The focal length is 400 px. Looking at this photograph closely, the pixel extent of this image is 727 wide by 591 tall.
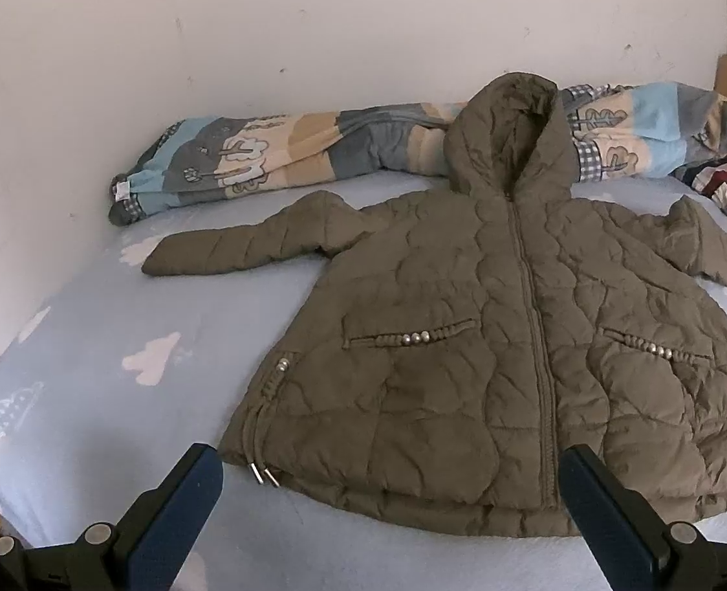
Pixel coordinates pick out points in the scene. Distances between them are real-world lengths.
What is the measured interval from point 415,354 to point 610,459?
20.5 centimetres

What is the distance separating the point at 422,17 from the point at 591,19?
0.558 meters

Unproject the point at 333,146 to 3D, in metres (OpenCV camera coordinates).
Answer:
(-0.072, -0.342, 0.870)

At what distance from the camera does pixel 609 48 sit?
3.121 ft

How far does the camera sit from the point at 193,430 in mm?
378

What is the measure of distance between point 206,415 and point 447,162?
60.0 centimetres

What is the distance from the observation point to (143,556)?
60 mm

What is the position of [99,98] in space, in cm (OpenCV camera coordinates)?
(-74.1, -56.5, 83.6)

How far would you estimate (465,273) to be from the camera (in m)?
0.469

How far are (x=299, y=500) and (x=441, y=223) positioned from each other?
0.455m

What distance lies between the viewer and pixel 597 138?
0.745 meters

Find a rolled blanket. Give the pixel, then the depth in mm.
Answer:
(278,158), 886 mm

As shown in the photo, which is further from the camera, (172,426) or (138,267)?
(138,267)

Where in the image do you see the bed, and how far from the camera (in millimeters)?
[407,586], 234 millimeters

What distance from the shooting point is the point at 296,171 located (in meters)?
0.889

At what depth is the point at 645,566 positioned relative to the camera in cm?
4.9

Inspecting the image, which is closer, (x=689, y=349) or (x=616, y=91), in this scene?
(x=689, y=349)

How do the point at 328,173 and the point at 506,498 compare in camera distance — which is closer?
the point at 506,498

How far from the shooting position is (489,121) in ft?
2.232
